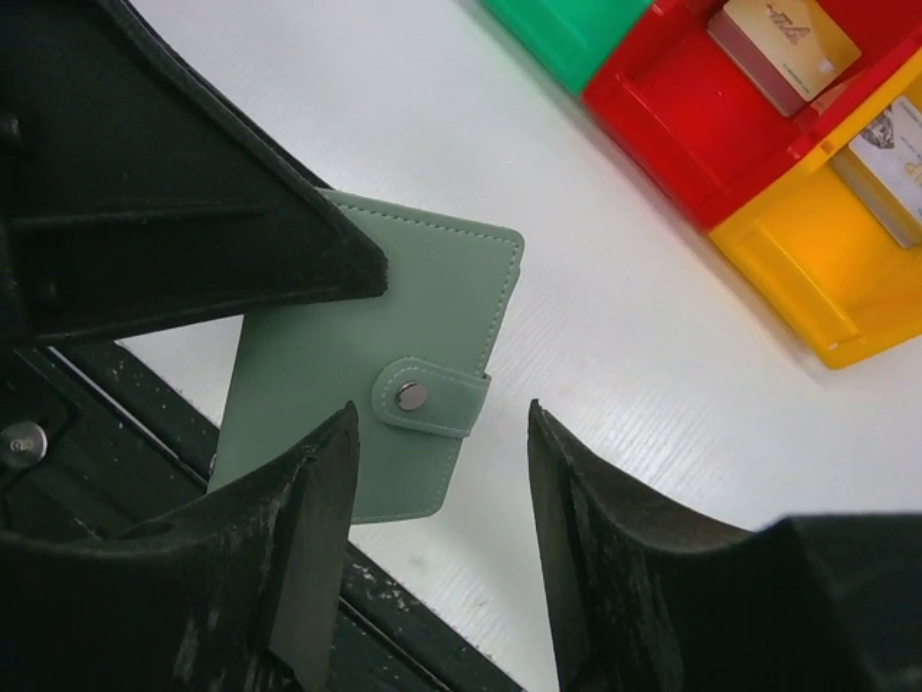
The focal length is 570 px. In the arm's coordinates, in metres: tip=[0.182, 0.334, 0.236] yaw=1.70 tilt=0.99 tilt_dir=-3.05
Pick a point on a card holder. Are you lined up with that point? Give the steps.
Card holder: at (405, 353)
Going straight down, the gripper lands at: (441, 423)
Gap right in the picture ≈ -0.010 m
Gap up in the picture ≈ 0.021 m
Picture right, in the arm's axes = (cos(yaw), sin(yaw)) = (cos(1.70), sin(1.70)) = (-0.129, 0.992)
Picture up, in the arm's axes = (-sin(yaw), cos(yaw)) = (-0.992, -0.129)
Move = gap right × picture right + gap up × picture up = -0.010 × (-0.129, 0.992) + 0.021 × (-0.992, -0.129) = (-0.020, -0.013) m
New position = tip + move = (0.182, 0.334) + (-0.020, -0.013) = (0.162, 0.321) m
Length of the move = √((-0.020)² + (-0.013)²) = 0.024 m
Lined up (within 0.02 m)? 0.024 ≥ 0.02, so no
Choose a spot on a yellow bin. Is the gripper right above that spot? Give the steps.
Yellow bin: at (804, 241)
Going straight down, the gripper lands at: (441, 423)
Gap right in the picture ≈ 0.252 m
Gap up in the picture ≈ 0.118 m
Picture right, in the arm's axes = (cos(yaw), sin(yaw)) = (cos(1.70), sin(1.70)) = (-0.129, 0.992)
Picture up, in the arm's axes = (-sin(yaw), cos(yaw)) = (-0.992, -0.129)
Move = gap right × picture right + gap up × picture up = 0.252 × (-0.129, 0.992) + 0.118 × (-0.992, -0.129) = (-0.150, 0.235) m
New position = tip + move = (0.182, 0.334) + (-0.150, 0.235) = (0.032, 0.569) m
Length of the move = √((-0.150)² + 0.235²) = 0.279 m
Lined up (within 0.02 m)? 0.279 ≥ 0.02, so no
